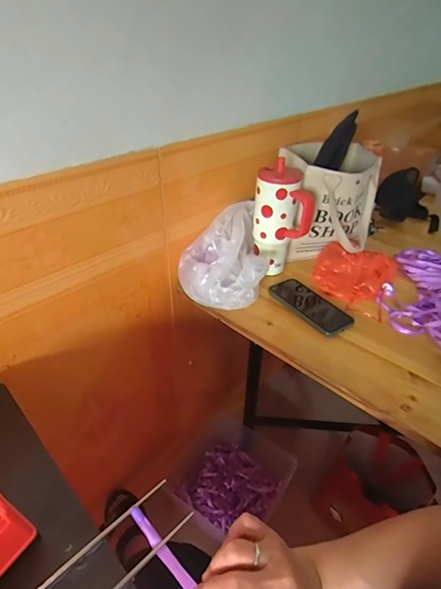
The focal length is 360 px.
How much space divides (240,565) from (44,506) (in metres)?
0.26

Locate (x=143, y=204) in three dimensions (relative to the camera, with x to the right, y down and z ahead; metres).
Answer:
(-0.136, -0.157, 0.629)

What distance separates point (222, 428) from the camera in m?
1.21

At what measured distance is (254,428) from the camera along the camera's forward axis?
3.769 feet

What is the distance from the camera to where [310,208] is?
2.220 ft

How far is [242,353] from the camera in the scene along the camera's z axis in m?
1.06

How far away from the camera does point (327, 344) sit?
622 mm

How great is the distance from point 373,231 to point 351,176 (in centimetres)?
34.3

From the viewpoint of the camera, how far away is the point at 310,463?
1048 millimetres

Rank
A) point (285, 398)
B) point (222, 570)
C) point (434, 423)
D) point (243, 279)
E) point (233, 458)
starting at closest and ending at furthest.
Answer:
point (222, 570)
point (434, 423)
point (243, 279)
point (233, 458)
point (285, 398)

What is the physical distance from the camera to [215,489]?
3.518 ft

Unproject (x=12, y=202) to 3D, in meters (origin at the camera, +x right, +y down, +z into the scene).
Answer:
(-0.277, -0.122, 0.475)

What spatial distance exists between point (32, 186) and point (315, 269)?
0.56m

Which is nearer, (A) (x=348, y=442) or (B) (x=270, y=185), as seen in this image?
(B) (x=270, y=185)

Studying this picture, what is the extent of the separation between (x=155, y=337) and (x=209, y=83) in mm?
939

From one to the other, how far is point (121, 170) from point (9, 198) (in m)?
0.17

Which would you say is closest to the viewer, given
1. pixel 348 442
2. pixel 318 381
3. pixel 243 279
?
pixel 318 381

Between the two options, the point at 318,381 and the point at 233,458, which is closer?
the point at 318,381

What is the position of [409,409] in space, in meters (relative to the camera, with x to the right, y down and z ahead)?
(0.272, 0.166, 0.515)

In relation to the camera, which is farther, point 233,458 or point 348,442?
point 233,458

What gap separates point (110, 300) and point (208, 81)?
3.091 ft

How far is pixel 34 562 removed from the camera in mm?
357

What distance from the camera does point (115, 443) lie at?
0.89 m
